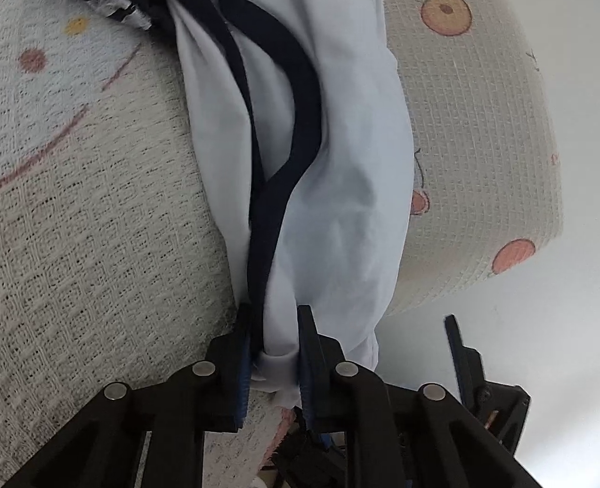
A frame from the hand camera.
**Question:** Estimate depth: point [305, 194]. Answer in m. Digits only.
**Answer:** 0.102

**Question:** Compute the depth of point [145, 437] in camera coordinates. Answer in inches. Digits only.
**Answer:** 2.5

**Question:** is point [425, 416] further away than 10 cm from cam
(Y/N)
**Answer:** N

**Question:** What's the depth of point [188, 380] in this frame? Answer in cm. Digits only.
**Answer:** 7.0

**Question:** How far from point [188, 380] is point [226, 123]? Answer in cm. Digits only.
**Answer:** 8.2

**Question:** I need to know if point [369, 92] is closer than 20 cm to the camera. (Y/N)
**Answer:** Y

